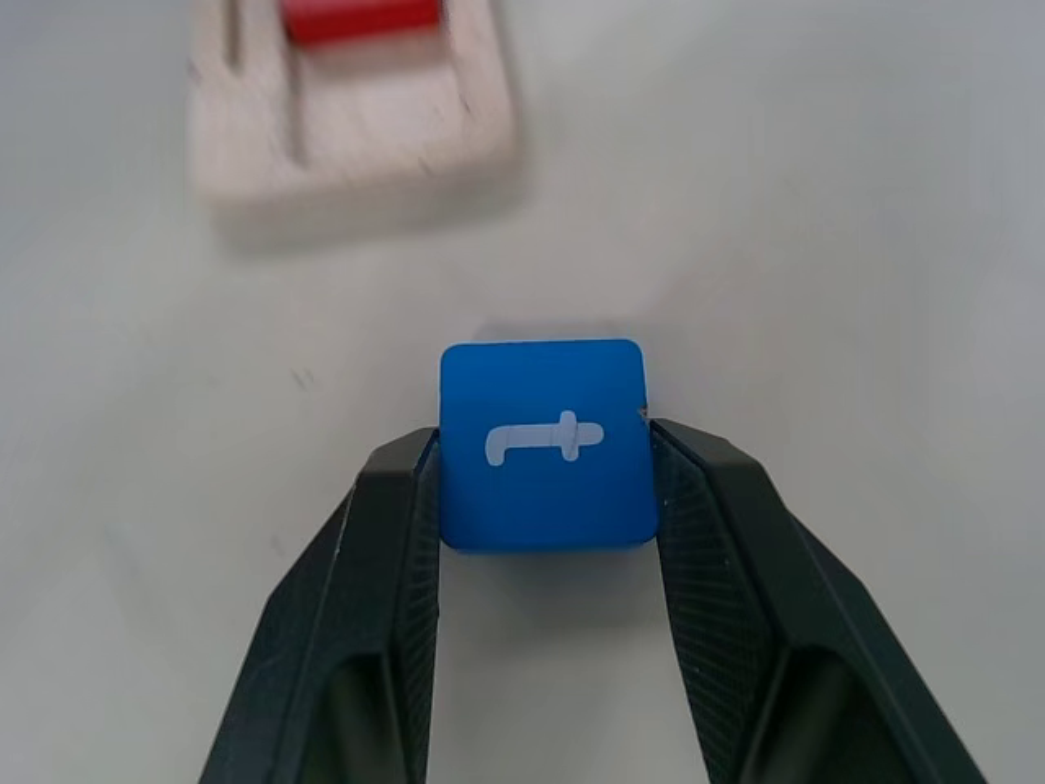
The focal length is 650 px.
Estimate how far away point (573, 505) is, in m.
0.092
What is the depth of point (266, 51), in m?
0.124
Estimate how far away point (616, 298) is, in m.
0.128
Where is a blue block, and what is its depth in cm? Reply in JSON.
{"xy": [546, 461], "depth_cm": 9.4}
